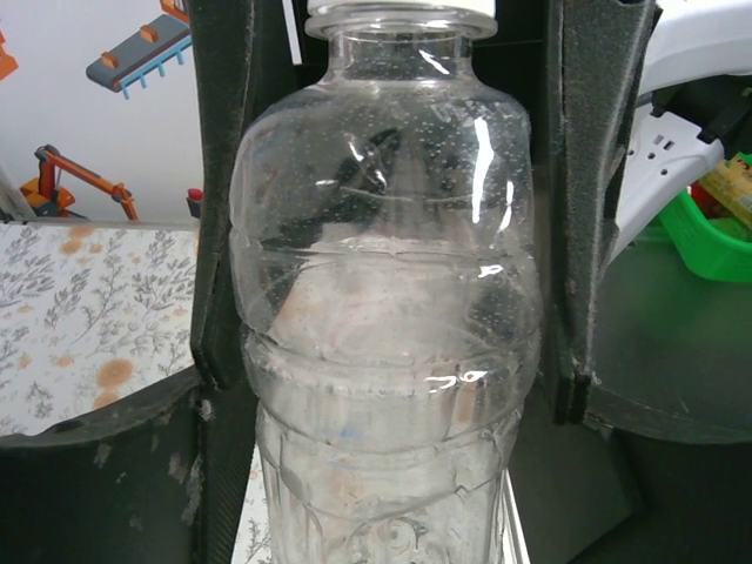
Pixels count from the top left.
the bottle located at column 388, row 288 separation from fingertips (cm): 8
